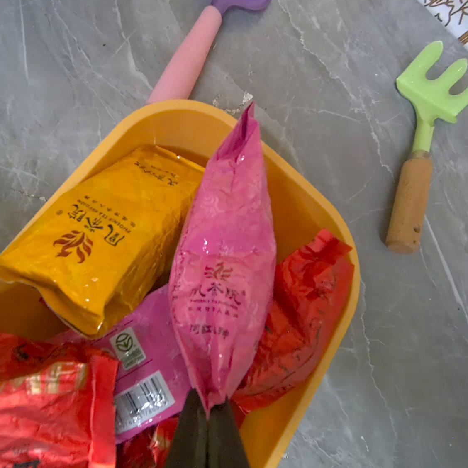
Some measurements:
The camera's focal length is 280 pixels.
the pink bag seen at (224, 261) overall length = 0.111 m
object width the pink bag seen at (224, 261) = 0.038 m
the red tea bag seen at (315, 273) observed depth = 0.128 m
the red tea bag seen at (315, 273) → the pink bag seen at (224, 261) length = 0.053 m
